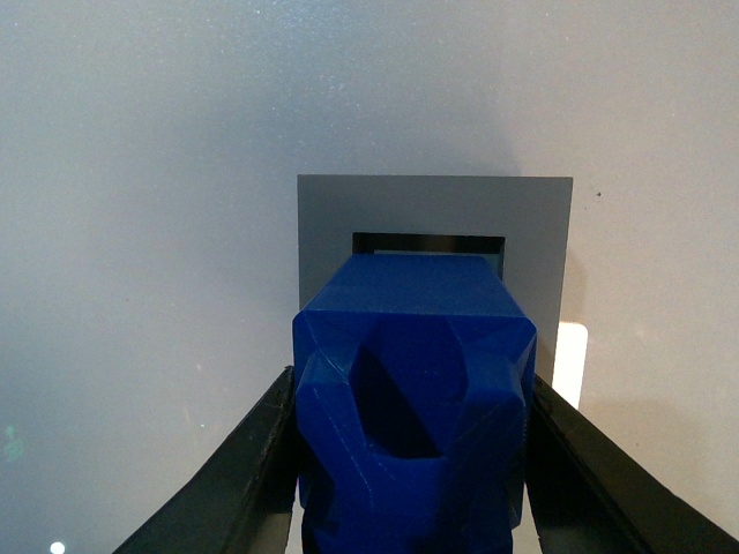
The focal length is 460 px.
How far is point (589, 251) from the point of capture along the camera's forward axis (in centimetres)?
22.7

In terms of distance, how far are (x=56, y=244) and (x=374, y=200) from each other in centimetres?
22.1

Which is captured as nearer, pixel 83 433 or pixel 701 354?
pixel 701 354

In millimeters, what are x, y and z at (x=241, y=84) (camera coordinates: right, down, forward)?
(-68, -105, 242)

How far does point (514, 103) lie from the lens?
222 millimetres

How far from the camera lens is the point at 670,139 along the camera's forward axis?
8.41 inches

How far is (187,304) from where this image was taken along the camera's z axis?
267 millimetres

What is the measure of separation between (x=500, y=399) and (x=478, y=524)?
2.2cm

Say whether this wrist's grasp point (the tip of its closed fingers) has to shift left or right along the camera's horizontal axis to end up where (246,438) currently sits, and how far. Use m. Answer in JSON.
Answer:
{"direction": "left", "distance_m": 0.028}

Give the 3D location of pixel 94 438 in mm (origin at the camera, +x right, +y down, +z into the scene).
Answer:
(-177, 100, 292)

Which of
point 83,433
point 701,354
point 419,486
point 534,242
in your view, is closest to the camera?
point 419,486

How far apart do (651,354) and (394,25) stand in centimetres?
20.9

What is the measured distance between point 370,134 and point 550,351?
5.52 inches

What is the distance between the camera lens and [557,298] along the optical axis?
0.157 metres

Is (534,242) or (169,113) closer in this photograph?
(534,242)

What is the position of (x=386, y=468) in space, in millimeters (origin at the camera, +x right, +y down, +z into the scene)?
(2, 28, 69)

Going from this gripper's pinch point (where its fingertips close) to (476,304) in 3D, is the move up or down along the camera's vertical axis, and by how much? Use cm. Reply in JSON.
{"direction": "up", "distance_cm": 1.8}

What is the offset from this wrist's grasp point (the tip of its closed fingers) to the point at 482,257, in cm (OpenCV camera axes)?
(3.1, -3.1, 6.1)

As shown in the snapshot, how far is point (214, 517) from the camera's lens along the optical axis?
6.1 centimetres

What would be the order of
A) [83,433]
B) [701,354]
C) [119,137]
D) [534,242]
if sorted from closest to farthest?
[534,242], [701,354], [119,137], [83,433]

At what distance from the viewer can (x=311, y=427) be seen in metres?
0.076

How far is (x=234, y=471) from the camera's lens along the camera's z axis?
6.8 cm

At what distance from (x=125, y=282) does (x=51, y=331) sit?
0.064 metres

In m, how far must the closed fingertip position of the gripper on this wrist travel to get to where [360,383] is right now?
0.019

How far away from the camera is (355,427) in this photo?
0.071 meters

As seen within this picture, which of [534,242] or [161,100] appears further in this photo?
[161,100]
